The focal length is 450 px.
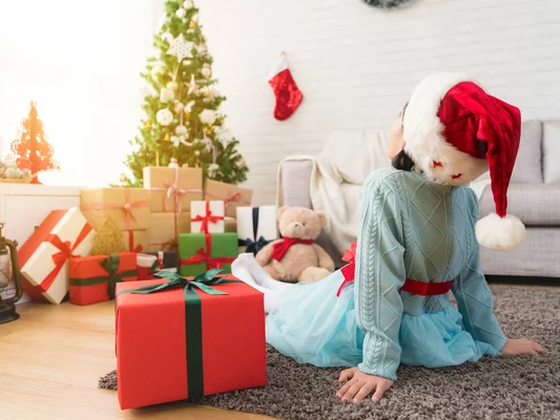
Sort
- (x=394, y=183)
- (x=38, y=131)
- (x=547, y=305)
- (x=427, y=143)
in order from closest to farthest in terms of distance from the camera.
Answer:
1. (x=427, y=143)
2. (x=394, y=183)
3. (x=547, y=305)
4. (x=38, y=131)

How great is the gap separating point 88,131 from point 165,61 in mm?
715

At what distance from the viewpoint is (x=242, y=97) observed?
371cm

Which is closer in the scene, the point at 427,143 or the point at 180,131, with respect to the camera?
the point at 427,143

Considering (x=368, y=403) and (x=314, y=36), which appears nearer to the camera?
(x=368, y=403)

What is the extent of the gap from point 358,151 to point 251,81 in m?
1.28

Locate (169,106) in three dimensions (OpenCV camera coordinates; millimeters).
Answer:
(-712, -667, 2865)

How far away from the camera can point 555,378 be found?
3.31 feet

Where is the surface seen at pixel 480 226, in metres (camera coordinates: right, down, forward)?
(0.39, 0.03, 0.88)

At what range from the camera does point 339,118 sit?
3498 mm

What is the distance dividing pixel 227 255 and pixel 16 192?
1.00 metres

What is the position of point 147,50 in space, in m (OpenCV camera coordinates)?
(-1.11, -1.34, 3.72)

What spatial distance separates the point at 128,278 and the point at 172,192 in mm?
631

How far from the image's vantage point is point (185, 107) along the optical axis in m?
2.88

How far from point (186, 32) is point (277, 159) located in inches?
48.2

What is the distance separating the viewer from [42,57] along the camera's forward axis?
2618 mm

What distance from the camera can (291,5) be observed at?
140 inches

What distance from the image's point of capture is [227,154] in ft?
10.4

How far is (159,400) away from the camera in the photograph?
883 millimetres

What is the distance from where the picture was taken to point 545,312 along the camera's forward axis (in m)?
1.64

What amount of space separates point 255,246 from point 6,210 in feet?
3.87

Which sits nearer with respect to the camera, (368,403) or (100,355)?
(368,403)

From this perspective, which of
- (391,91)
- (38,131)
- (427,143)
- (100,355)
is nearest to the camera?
(427,143)
